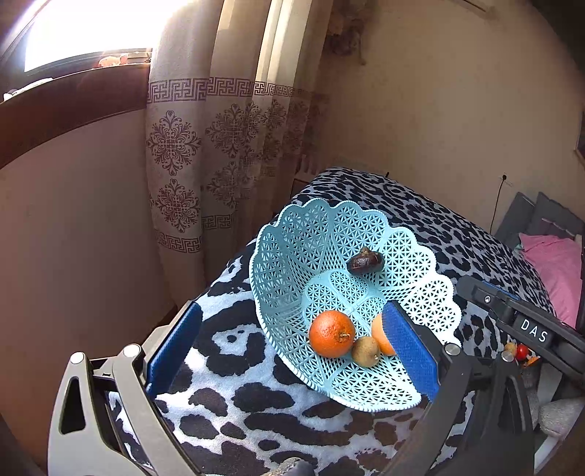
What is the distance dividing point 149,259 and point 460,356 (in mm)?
723

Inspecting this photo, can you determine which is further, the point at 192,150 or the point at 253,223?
the point at 253,223

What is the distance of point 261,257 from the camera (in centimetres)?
17.8

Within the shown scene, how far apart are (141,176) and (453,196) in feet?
6.138

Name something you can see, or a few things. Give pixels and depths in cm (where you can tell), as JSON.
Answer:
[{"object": "small brown-green fruit", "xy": [365, 350], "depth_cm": 16.6}, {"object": "orange-coloured fruit", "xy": [380, 333]}, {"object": "dark brown fruit", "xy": [364, 261], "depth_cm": 23.4}, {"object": "light blue lattice basket", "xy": [292, 256], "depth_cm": 22.4}]

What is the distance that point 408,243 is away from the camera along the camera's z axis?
0.813 feet

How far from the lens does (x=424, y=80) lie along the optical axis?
1.062 meters

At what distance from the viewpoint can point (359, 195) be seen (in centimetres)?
40.4

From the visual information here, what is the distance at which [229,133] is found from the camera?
529mm

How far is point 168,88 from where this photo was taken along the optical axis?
1.101 feet

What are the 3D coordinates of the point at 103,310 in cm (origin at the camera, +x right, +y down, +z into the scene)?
(-52.4, 19.7, 44.5)

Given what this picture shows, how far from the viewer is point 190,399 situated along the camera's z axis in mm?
117

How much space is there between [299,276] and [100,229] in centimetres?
49.0

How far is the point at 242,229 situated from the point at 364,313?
0.721 m

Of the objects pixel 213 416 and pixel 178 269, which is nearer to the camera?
pixel 213 416

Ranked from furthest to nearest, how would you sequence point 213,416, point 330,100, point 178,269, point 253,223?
point 330,100
point 253,223
point 178,269
point 213,416

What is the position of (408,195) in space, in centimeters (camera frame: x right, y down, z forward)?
(28.1, -10.7, 47.8)

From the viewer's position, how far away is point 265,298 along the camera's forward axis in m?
0.169
